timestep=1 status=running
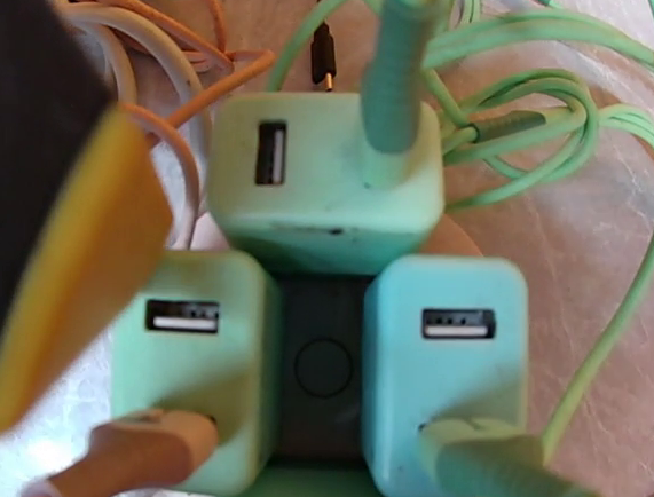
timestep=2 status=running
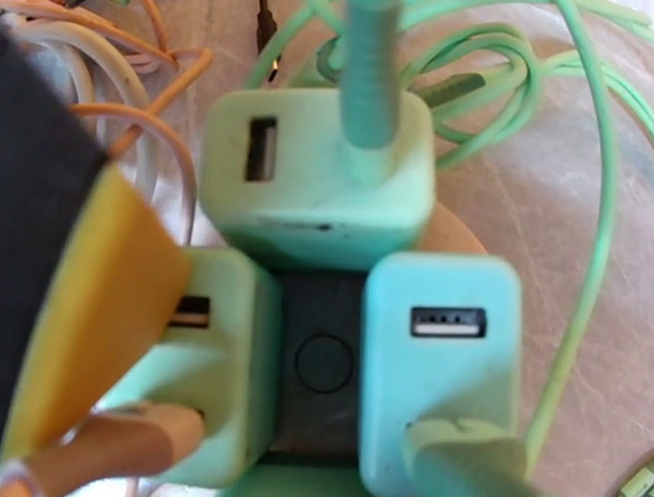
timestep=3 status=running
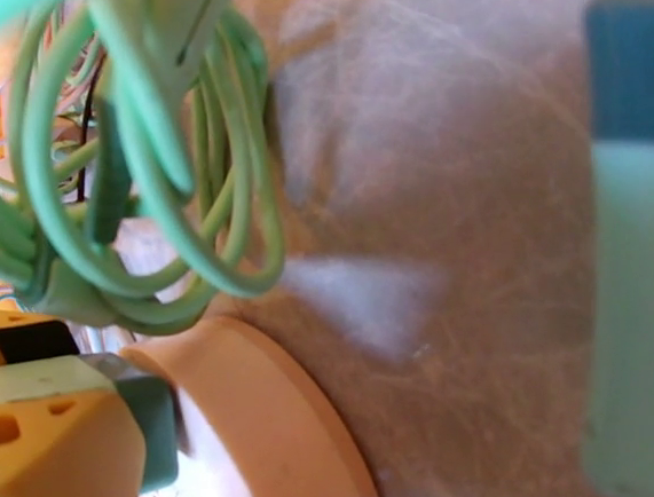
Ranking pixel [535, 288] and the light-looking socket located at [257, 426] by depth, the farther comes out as the light-looking socket located at [257, 426].
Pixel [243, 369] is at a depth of 10.1 cm.
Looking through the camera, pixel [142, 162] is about 6.0 cm away.
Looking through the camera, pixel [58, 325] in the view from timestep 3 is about 11.2 cm away.
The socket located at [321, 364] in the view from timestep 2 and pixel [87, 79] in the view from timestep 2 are 14.5 cm apart.
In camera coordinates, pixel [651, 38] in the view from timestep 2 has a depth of 15.9 cm.
